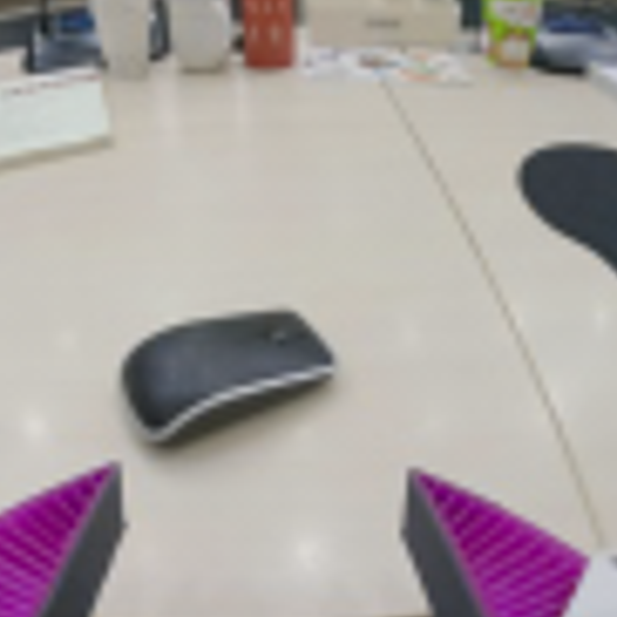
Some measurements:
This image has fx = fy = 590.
1. Tell me the distance from the viewpoint to point (559, 77).
a: 347 mm
b: 707 mm
b
2. Camera-to-point (77, 132) range?
a: 1137 mm
b: 2452 mm
c: 528 mm
c
3. Is point (322, 3) nearer to the camera than point (613, 335), or the other way round?
a: point (322, 3)
b: point (613, 335)
b
